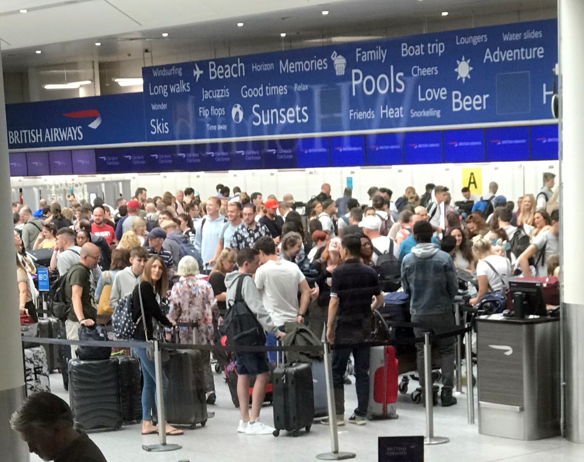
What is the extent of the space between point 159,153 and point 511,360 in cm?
1303

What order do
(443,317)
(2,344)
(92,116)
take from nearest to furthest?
(2,344) → (443,317) → (92,116)

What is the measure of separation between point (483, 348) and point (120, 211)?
9.44 meters

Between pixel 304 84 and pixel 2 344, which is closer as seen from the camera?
pixel 2 344

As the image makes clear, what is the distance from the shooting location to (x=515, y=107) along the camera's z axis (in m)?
13.8

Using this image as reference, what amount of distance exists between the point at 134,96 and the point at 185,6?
4904 mm

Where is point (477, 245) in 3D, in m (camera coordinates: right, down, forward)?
(1.92, 0.15, 9.15)

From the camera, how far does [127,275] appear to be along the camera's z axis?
832 centimetres

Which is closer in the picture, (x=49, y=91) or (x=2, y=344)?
(x=2, y=344)

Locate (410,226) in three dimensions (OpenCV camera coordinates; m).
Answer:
(1.50, -0.06, 11.16)

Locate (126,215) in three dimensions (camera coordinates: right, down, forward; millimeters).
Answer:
(-2871, -270, 15344)

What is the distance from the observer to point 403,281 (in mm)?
8453

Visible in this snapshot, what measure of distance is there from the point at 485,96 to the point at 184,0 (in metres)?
5.19

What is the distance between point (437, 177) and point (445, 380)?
6996 millimetres

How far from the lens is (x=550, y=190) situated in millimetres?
13242

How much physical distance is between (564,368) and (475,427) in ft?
3.29

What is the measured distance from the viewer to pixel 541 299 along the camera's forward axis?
23.3ft

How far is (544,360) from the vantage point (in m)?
7.09

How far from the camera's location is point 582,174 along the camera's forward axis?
6.81 meters

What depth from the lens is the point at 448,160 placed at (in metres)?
14.7

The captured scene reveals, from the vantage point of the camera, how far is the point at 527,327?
275 inches

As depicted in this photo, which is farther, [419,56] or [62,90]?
[62,90]

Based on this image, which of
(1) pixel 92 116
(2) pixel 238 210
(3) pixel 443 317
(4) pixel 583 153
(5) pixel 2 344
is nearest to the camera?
(5) pixel 2 344
